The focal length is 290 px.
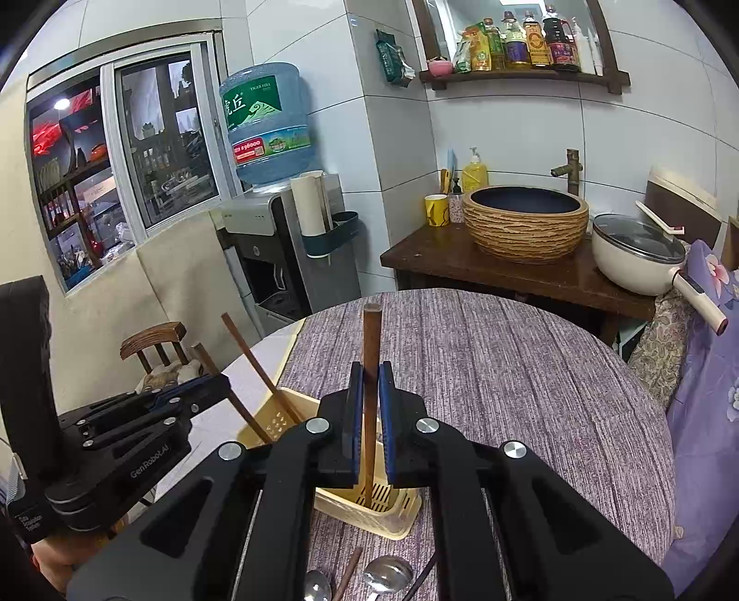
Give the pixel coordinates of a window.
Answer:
(156,153)

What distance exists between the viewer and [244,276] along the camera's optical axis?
3.306ft

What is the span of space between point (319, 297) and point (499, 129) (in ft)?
2.887

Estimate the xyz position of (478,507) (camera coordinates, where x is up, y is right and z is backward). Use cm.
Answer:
(-4.4, 2.3, -4.5)

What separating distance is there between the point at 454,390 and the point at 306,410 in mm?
234

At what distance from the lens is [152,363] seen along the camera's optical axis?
27.79 inches

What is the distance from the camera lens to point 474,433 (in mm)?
321

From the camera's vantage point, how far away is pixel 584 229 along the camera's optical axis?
0.565 metres

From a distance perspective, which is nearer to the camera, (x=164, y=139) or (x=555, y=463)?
(x=555, y=463)

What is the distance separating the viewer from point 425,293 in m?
0.619

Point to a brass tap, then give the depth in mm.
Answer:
(570, 168), 659 mm

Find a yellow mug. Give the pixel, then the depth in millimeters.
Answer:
(437, 211), 970 millimeters

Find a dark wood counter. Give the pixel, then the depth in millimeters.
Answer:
[462, 258], 745 millimeters

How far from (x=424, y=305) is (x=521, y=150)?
72.6cm

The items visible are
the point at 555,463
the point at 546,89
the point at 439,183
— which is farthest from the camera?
the point at 439,183

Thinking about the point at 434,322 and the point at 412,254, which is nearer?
the point at 434,322

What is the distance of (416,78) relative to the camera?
81.4 centimetres

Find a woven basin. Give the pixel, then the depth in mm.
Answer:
(527,222), 567 mm

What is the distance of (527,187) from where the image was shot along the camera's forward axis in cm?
79.9

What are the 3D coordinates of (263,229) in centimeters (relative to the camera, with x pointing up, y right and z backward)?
(19.7, -30.6, -75.4)

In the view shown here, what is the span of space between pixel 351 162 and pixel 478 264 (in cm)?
48.8

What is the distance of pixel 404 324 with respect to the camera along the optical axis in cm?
54.0

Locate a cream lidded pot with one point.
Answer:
(637,258)
